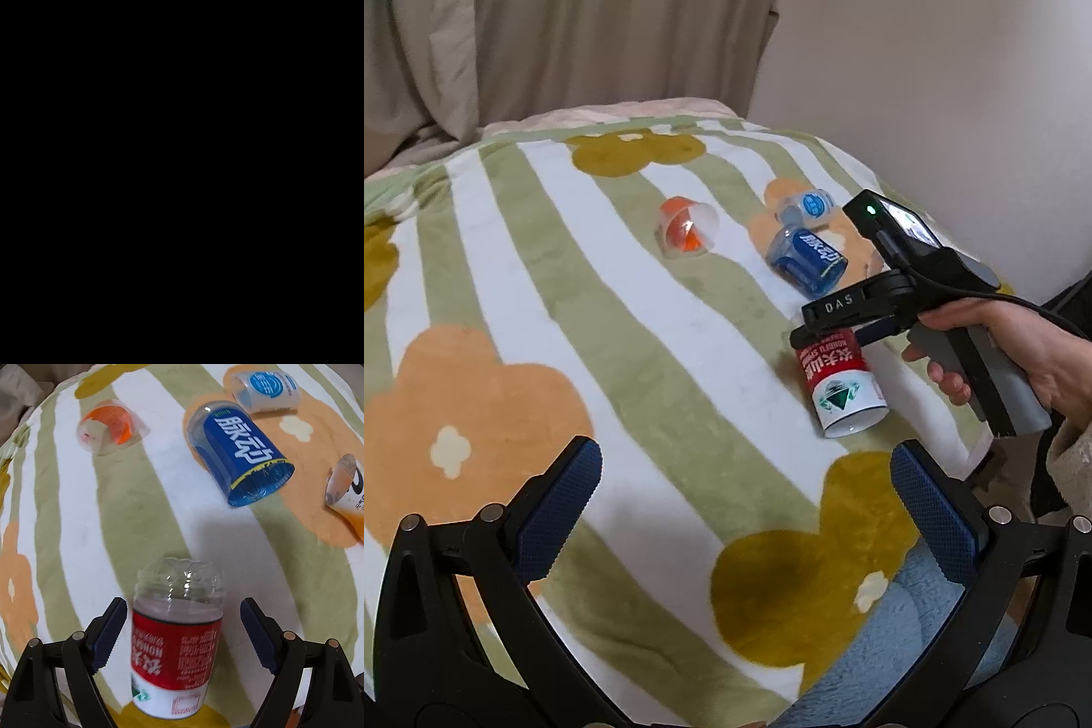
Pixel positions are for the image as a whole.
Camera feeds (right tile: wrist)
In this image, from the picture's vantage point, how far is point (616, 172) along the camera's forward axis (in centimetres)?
44.4

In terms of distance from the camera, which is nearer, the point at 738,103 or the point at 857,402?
the point at 857,402

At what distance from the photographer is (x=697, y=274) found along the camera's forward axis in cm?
37.9

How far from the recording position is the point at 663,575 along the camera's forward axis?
19.8 cm

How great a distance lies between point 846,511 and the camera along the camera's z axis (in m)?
0.25

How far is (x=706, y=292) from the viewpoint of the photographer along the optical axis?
0.36 metres

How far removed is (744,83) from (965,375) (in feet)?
4.10

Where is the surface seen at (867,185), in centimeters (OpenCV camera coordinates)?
(28.7, -37.2, 61.2)

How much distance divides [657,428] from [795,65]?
1163 mm

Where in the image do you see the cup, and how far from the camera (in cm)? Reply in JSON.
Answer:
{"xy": [839, 384], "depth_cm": 26.9}

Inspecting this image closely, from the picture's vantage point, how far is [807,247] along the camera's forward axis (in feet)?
1.25

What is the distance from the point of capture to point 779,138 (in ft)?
1.99

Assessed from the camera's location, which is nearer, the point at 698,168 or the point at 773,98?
the point at 698,168

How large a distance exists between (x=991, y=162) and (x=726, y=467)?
0.89 m

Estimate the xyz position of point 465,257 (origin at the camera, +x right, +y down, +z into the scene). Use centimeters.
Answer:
(-32.8, -12.6, 32.2)

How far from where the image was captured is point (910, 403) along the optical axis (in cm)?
32.8

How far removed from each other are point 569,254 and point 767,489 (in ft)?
1.07

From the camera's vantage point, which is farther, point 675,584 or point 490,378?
point 490,378
